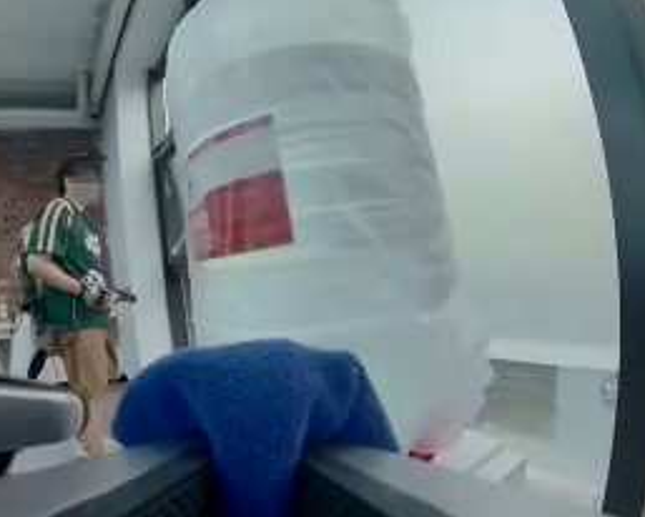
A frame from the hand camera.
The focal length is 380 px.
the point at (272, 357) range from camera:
9.9 centimeters
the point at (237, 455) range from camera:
8.8 centimeters
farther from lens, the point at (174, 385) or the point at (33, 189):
the point at (33, 189)
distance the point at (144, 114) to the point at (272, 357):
292.5 centimeters
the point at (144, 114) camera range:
248.8 centimeters
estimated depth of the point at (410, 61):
31.6 centimeters
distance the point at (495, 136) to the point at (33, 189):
355.8 centimeters
